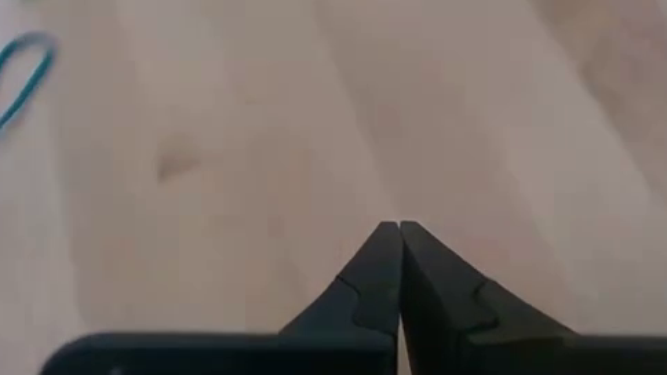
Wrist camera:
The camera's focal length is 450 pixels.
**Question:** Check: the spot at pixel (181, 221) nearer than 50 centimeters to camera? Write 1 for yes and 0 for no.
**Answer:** 1

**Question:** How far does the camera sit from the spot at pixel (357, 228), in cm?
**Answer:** 17.8 centimeters.

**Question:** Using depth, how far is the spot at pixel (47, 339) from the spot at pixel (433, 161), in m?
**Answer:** 0.174 meters.

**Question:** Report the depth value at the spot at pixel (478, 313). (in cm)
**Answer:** 6.3 centimeters.

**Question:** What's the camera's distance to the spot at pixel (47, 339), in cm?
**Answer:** 19.0 centimeters.

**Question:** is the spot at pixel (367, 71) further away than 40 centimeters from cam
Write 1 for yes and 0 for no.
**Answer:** 0

